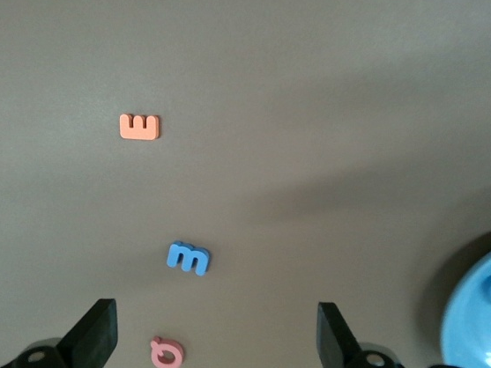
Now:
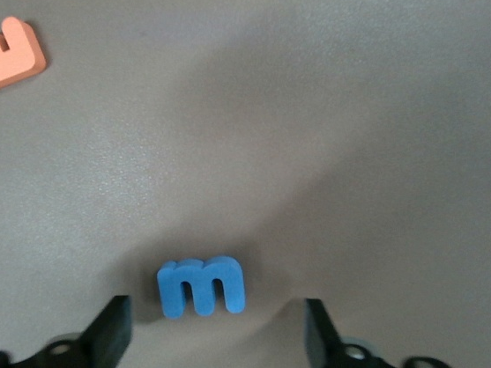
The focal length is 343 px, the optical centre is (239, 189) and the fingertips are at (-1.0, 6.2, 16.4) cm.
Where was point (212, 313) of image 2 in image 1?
[188, 271]
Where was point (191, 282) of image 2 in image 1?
[184, 254]
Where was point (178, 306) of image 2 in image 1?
[174, 262]
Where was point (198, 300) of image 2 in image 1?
[184, 263]
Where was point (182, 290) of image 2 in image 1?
[178, 256]
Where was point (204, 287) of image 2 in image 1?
[188, 259]
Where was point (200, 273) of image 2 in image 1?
[189, 252]
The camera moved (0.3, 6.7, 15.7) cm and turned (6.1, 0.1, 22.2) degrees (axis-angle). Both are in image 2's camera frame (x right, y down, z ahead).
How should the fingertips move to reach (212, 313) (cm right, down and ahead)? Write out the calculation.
Match in image 1: (188, 271)
Lens distortion: small
With the camera's turn undone = (188, 271) rotated by (-6.1, -0.1, -22.2) degrees = (229, 324)
Disparity in x = 229 - 212 = 17 px
Pixels from centre = 229 - 239 = -10 px
Depth = (focal length * move right - pixels from centre * move ahead) / disparity = (343 * 0.3 - (-10) * 15.7) / 17 = (102.9 - (-157)) / 17 = 259.9 / 17 = 15.3 cm
Right of the camera = (x - centre x) * depth / focal length = (212 - 239) * 15.3 / 343 = -1.2 cm
Down from the camera = (y - centre y) * depth / focal length = (313 - 189) * 15.3 / 343 = 5.5 cm
Offset = (right, down, depth) - fingertips = (-1.2, 5.5, 15.3) - (-1.0, 6.2, 16.4) = (-0.2, -0.7, -1.1) cm
Between the fingers? yes
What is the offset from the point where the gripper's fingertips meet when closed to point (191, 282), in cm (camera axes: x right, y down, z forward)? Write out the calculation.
Match in image 1: (184, 254)
Lens distortion: small, but the parallax is too slight for a reliable depth
Depth by eye ~ 14.8 cm
Right of the camera = (x - centre x) * depth / focal length = (191 - 239) * 14.8 / 343 = -2.1 cm
Down from the camera = (y - centre y) * depth / focal length = (282 - 189) * 14.8 / 343 = 4.0 cm
Offset = (right, down, depth) - fingertips = (-2.1, 4.0, 14.8) - (-1.0, 6.2, 16.4) = (-1.1, -2.2, -1.6) cm
Between the fingers? no
